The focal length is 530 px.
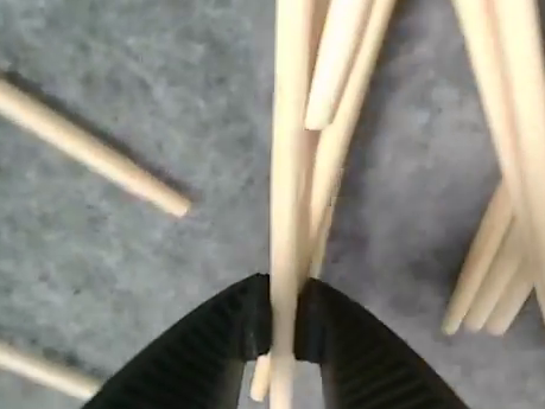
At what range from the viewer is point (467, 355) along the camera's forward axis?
0.447 feet

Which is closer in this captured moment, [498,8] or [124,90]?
[498,8]

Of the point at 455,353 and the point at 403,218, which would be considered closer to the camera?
the point at 403,218

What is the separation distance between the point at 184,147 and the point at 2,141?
0.040 metres

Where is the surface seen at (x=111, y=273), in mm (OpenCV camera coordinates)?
(-41, 17, 140)

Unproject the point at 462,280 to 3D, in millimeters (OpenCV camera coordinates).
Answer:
(43, 17, 119)

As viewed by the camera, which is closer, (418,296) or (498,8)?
(498,8)

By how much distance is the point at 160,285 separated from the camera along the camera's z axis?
14.0cm

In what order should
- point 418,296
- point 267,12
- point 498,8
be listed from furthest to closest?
1. point 418,296
2. point 267,12
3. point 498,8

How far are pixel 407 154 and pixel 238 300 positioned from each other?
4.7 centimetres

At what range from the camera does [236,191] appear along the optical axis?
12.0 centimetres

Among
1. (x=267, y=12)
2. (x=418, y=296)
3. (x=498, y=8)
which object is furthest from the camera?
(x=418, y=296)

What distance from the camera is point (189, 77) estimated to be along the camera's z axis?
0.349 feet

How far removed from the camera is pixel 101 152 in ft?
0.381

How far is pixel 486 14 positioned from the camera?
0.264 feet

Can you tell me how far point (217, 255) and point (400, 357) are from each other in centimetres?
5.3

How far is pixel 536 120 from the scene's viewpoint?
0.084m

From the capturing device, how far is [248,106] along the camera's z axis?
0.353ft

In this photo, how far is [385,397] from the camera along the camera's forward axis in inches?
3.53

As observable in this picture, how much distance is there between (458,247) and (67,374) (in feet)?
0.389

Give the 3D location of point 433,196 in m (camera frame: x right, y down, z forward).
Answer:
(0.034, -0.002, 0.111)

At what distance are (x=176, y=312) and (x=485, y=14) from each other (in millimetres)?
105
